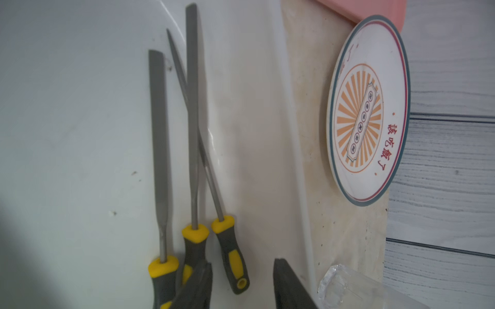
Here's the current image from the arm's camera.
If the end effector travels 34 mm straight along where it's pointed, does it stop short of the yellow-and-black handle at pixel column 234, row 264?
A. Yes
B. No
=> B
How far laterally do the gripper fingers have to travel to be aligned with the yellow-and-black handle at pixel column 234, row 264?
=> 8 mm to the left
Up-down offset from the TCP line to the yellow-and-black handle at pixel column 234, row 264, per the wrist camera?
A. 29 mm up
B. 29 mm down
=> B
